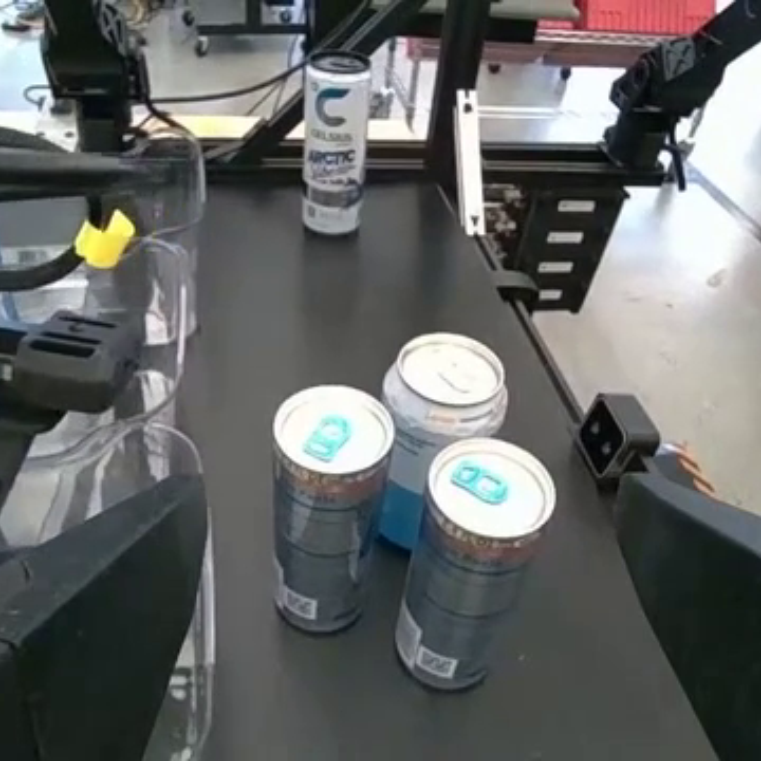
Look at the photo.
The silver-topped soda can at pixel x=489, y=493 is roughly 5 centimeters across.
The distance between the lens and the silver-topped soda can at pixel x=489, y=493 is 27 centimeters.
